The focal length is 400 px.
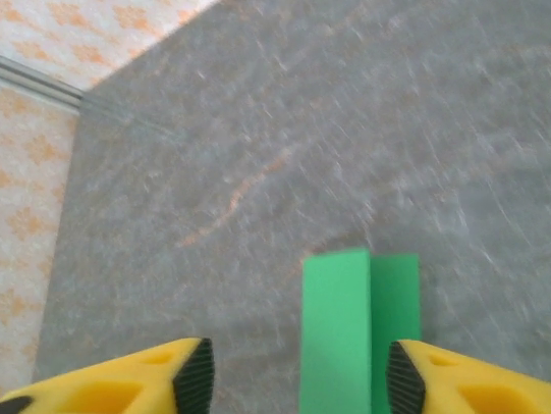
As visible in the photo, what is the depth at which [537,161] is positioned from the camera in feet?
0.75

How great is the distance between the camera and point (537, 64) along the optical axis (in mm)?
241

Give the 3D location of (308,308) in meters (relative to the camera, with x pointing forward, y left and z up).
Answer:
(0.289, -0.024, -0.074)

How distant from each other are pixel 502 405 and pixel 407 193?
22.6 centimetres

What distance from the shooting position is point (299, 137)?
36.7 cm

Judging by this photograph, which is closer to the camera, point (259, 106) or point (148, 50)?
point (259, 106)

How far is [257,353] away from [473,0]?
32.7 centimetres

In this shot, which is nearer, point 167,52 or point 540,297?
point 540,297

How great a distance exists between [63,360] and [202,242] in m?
0.34

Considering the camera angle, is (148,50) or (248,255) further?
(148,50)

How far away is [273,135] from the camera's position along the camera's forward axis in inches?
15.41

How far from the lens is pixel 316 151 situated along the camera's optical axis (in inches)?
13.77

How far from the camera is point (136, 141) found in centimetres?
58.3

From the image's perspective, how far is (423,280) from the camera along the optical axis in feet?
0.86

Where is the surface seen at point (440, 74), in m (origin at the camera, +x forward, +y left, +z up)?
(0.284, -0.121, 0.097)

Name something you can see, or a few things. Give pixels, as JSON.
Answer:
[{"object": "paper", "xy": [362, 353]}]

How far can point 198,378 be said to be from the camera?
85 millimetres

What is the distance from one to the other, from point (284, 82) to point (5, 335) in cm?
63.8
